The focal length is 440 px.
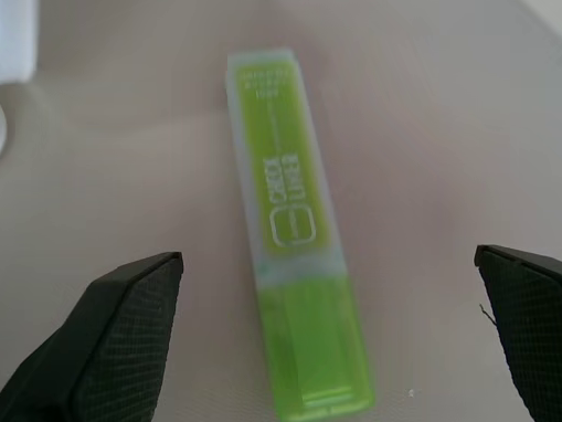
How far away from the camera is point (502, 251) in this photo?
9.2cm

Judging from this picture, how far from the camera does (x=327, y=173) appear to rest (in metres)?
0.145

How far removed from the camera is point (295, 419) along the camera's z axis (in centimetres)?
10.2

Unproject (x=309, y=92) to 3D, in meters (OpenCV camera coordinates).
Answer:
(0.010, -0.042, 0.156)

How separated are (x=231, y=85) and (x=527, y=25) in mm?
129

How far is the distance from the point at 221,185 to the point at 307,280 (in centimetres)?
4.6

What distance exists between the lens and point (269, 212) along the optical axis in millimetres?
122

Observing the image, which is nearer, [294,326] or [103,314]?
[103,314]

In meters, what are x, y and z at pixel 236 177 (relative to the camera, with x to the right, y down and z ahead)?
(-0.014, -0.011, 0.143)

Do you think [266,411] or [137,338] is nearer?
[137,338]

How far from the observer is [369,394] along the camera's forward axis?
0.341 feet

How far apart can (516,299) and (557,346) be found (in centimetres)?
1.5

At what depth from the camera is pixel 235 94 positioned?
13.9 centimetres

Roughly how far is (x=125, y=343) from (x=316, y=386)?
2.07 inches

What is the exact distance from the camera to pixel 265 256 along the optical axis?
0.117 metres

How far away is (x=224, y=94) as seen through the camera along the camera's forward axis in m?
0.154

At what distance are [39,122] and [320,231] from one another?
0.095m

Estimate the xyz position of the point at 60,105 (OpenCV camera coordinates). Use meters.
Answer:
(-0.070, -0.033, 0.141)

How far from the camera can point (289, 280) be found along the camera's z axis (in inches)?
4.49

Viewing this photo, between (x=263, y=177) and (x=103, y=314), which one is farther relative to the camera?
(x=263, y=177)

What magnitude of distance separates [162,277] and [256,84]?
75 millimetres
